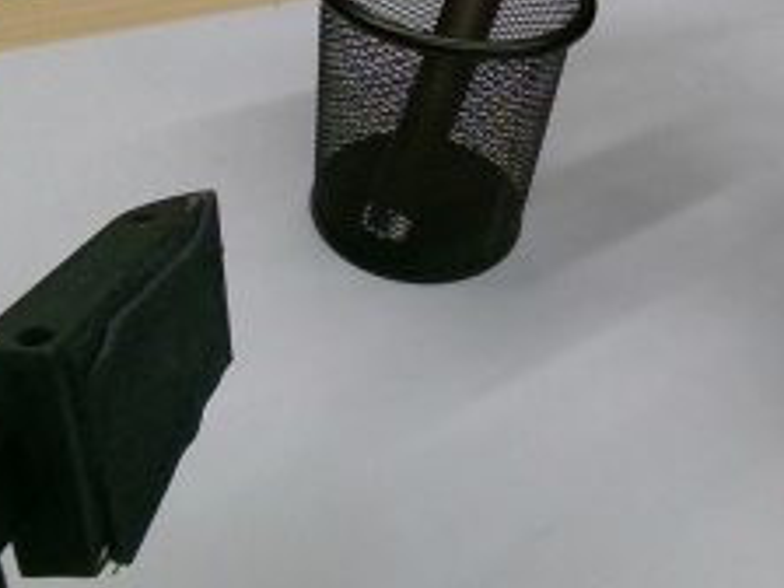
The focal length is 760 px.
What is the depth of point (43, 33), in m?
0.382
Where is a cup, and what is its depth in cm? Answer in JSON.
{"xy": [449, 92], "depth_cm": 21.7}
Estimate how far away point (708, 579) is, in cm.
20.7
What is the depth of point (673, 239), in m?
0.311
